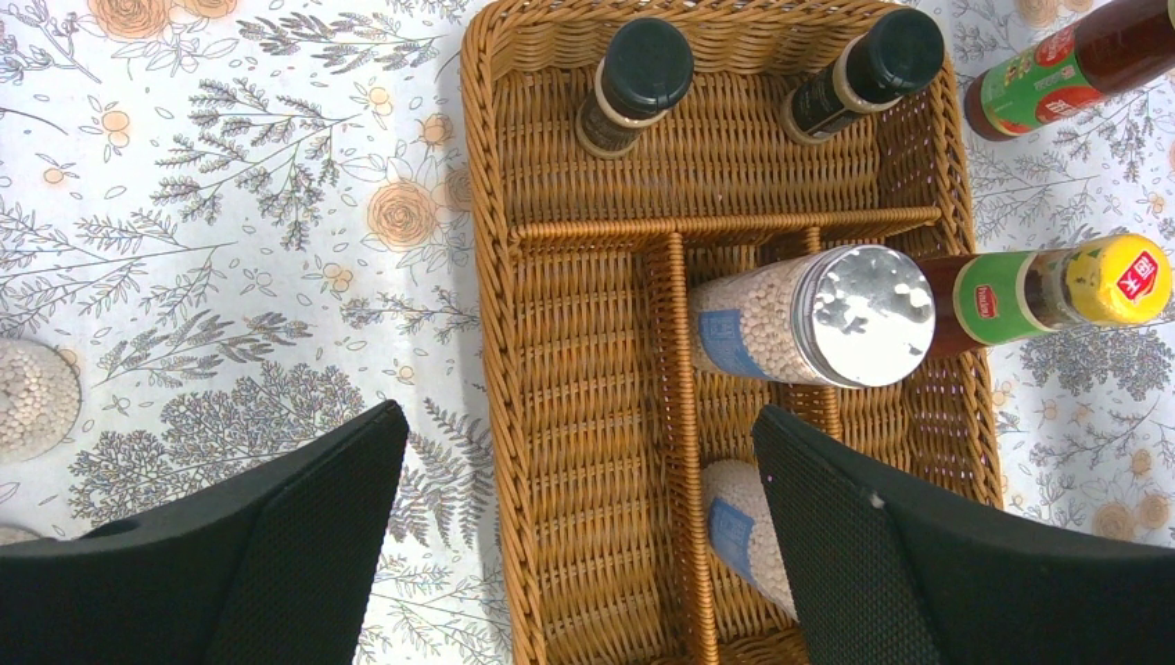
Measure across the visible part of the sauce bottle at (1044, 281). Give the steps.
True span ≈ 3.2 cm
Edges: (1041, 252), (1051, 331)
Span in the image = √((1051 - 1041)² + (331 - 252)²) = 80 px
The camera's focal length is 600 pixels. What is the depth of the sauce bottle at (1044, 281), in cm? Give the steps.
Depth = focal length × true span / span in the image = 600 × 3.2 / 80 = 24.0 cm
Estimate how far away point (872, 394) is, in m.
0.401
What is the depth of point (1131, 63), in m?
0.333
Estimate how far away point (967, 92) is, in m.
0.431
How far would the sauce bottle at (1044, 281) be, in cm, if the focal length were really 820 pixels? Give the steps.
Depth = focal length × true span / span in the image = 820 × 3.2 / 80 = 32.8 cm
